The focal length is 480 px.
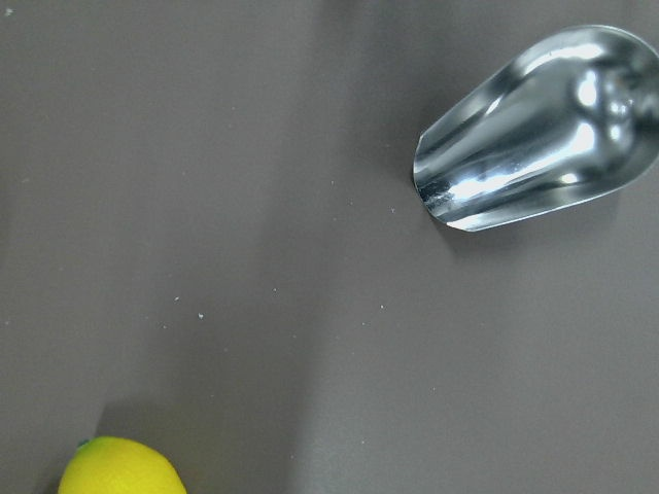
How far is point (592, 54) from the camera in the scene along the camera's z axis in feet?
0.93

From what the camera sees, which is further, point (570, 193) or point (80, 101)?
point (80, 101)

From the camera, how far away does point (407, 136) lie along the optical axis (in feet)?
1.04

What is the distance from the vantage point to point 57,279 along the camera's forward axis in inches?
12.54

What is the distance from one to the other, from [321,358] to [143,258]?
0.14m

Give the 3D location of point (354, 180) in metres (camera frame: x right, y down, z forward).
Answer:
(0.016, -0.043, 0.316)

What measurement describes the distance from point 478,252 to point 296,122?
0.485ft

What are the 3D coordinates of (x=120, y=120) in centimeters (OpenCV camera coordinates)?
(-14.2, -8.4, 32.1)

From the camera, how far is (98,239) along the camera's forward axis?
319 mm

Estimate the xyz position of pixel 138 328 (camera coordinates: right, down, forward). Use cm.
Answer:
(-12.8, 5.5, 31.6)

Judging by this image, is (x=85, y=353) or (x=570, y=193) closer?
(x=570, y=193)

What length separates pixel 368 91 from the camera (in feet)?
1.04

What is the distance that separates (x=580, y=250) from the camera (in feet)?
1.02

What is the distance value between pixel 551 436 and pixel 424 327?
10.7 cm

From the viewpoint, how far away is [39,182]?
321 millimetres

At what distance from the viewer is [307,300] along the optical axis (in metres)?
0.31

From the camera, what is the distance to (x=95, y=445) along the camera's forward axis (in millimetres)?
287

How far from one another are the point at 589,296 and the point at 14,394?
1.262ft

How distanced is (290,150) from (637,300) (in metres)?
0.25

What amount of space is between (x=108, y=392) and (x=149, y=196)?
133 mm

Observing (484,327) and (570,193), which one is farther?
(484,327)
